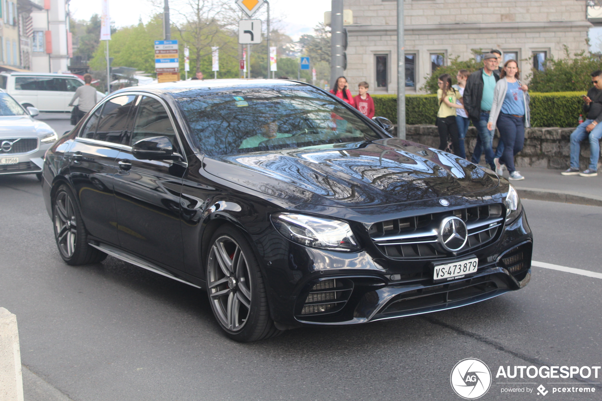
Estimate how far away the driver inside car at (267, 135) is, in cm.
490.6
